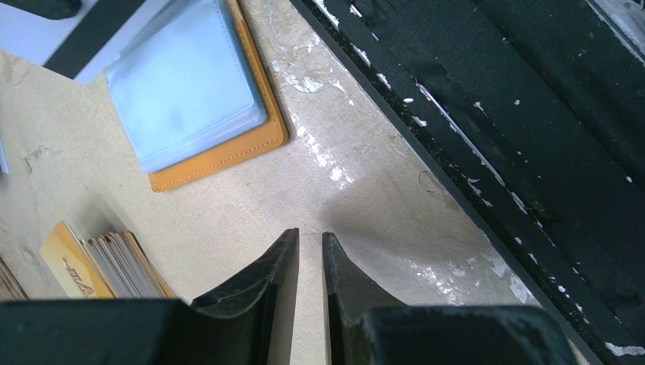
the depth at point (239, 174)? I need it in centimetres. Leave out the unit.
17.4

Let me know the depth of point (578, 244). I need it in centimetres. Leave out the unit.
11.3

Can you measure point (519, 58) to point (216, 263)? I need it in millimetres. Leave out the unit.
186

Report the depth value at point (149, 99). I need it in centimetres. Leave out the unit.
17.2

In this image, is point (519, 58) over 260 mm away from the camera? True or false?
False

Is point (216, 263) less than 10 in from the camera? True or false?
True

